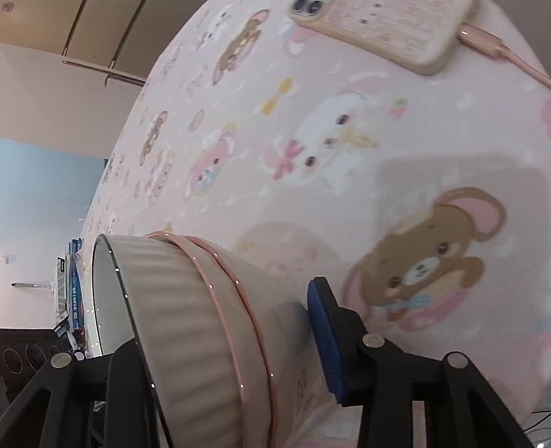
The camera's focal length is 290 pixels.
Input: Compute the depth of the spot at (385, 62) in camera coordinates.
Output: 0.150 m
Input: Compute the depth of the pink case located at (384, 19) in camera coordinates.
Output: 0.138 m
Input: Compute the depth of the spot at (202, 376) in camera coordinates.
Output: 0.070 m
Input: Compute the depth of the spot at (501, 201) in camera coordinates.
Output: 0.103 m
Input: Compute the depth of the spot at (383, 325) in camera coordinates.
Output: 0.138 m
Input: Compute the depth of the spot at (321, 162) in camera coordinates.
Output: 0.179 m
